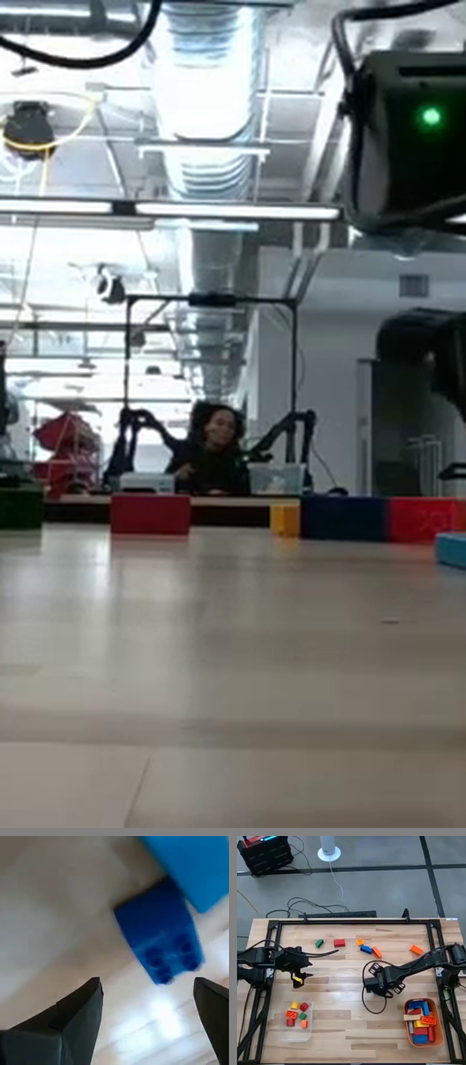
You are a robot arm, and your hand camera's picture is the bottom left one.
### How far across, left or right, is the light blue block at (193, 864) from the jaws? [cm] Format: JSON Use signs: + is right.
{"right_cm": 1.3}

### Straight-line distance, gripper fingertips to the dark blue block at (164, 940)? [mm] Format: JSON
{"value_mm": 26}

